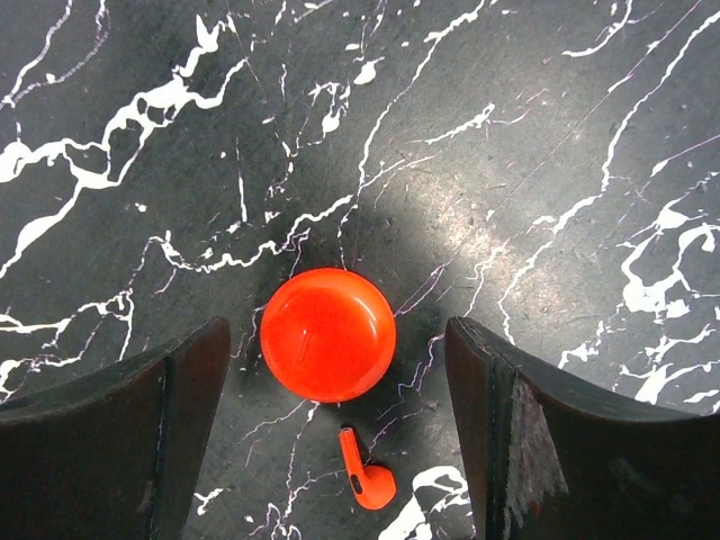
What is the depth value of point 181,264?
A: 0.109m
B: 0.067m
C: 0.176m
C: 0.176m
What is the depth value of point 687,43?
A: 0.223m
B: 0.320m
C: 0.155m
C: 0.155m
What is the depth value of point 281,449?
A: 0.182m
B: 0.089m
C: 0.372m
A: 0.182m
What is the depth value of point 296,420?
A: 0.874m
B: 0.305m
C: 0.180m
D: 0.517m
C: 0.180m
What is the depth value of point 637,158?
A: 0.276m
B: 0.093m
C: 0.160m
D: 0.054m
C: 0.160m
What is the depth value of point 603,331?
A: 0.279m
B: 0.101m
C: 0.168m
C: 0.168m
how far away is point 216,79 from the camera in this shot
A: 0.259m
B: 0.167m
B: 0.167m
